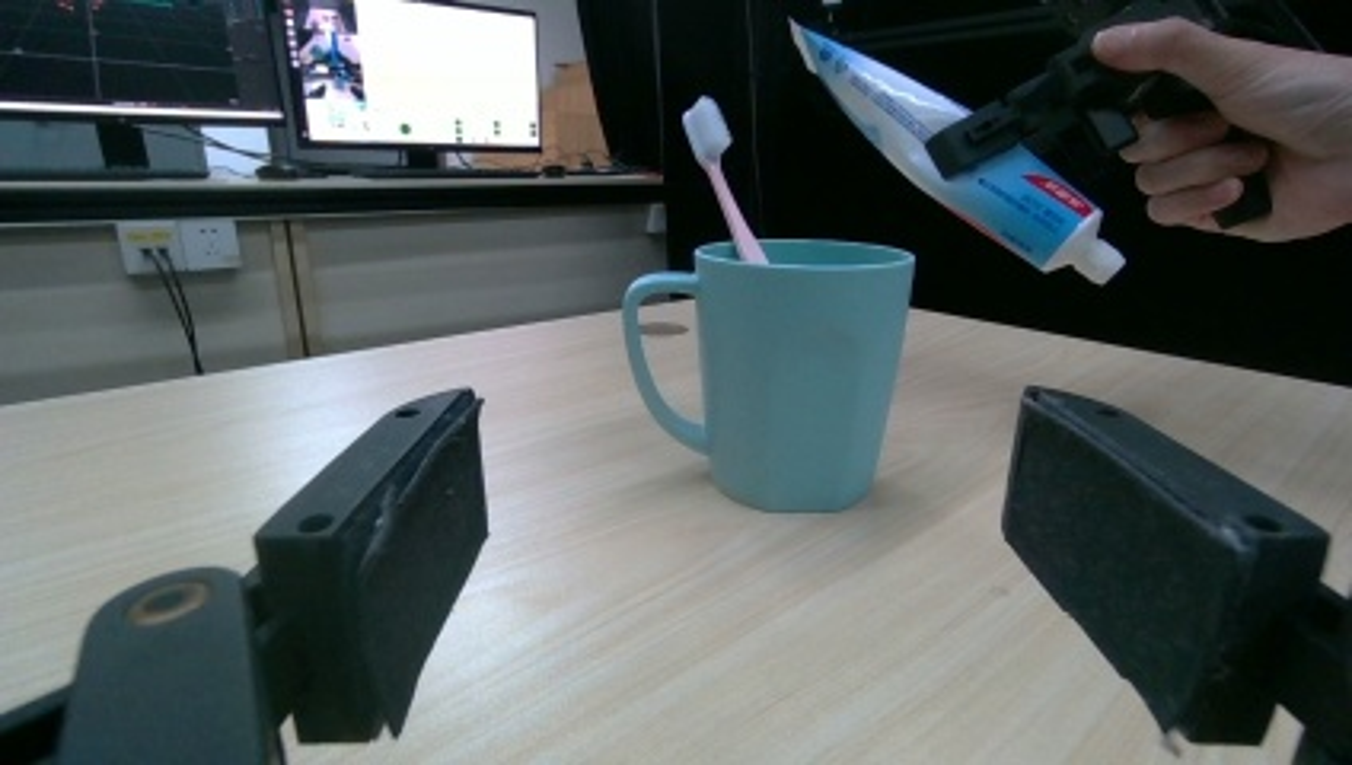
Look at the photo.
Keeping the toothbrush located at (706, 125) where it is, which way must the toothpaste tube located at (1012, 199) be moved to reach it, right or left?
Left
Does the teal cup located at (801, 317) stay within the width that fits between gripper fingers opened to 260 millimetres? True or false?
True
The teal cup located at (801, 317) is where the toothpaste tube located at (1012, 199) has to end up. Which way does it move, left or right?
Left
